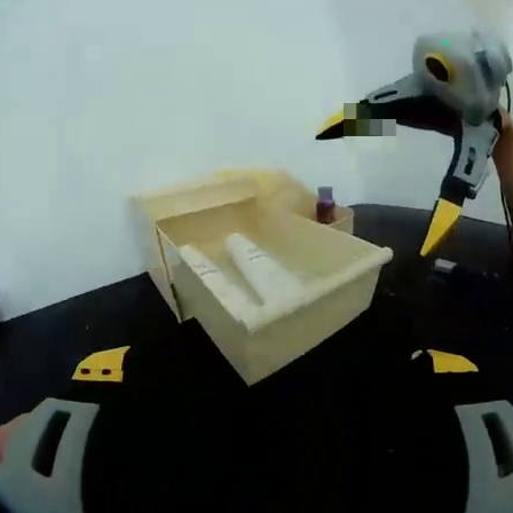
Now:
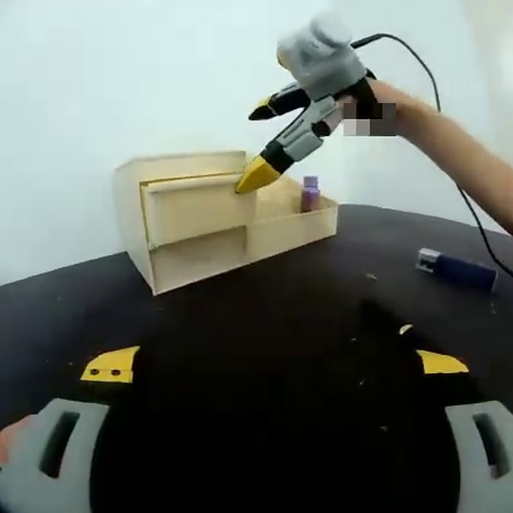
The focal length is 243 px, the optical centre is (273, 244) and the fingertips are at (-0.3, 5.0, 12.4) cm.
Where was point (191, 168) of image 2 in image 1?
[205, 201]
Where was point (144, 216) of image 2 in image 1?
[162, 252]
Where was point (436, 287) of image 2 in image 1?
[451, 301]
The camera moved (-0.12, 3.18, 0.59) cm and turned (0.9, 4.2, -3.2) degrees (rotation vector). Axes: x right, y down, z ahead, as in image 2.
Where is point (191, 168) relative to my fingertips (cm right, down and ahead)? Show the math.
Same point in image 1: (205, 201)
Lens distortion: too large to triangulate
Estimated depth ≈ 23.8 cm
Right of the camera ≈ -8.6 cm
Down from the camera ≈ -8.0 cm
From the fingertips = (right, down, depth) − fingertips = (-8.6, -8.0, 23.8) − (-0.3, 5.0, 12.4) = (-8.3, -13.0, 11.4) cm
Between the fingers? no
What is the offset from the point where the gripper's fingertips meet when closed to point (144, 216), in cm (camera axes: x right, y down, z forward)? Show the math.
Same point in image 1: (162, 252)
Lens distortion: too large to triangulate
Estimated depth ≈ 21.3 cm
Right of the camera ≈ -12.6 cm
Down from the camera ≈ -2.7 cm
From the fingertips = (right, down, depth) − fingertips = (-12.6, -2.7, 21.3) − (-0.3, 5.0, 12.4) = (-12.3, -7.7, 8.9) cm
Between the fingers? no
